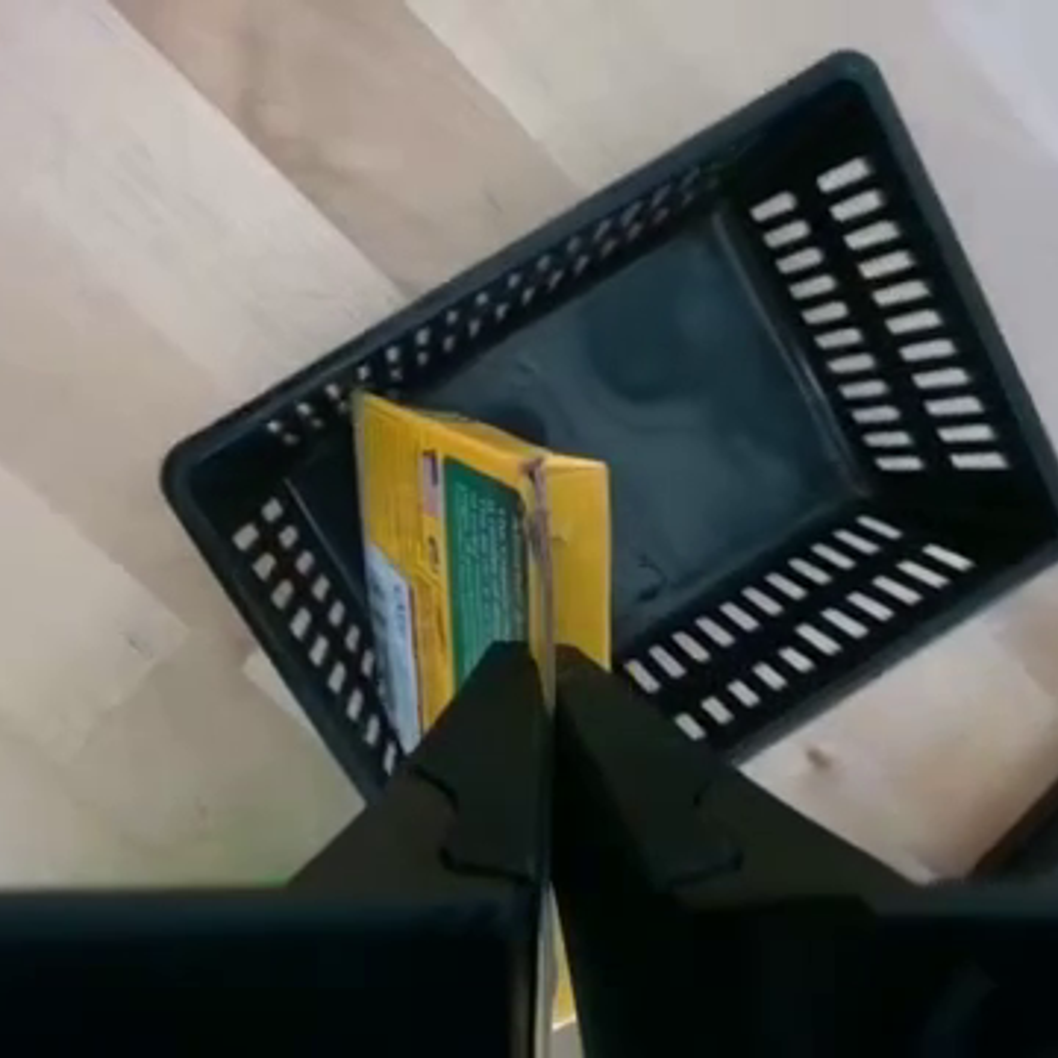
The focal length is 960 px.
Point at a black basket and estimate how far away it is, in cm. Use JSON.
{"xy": [930, 530], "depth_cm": 22.7}
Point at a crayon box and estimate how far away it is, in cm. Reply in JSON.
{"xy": [483, 559], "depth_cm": 12.6}
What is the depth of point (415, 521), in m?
0.153
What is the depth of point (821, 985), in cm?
4.3
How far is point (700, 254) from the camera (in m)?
0.234
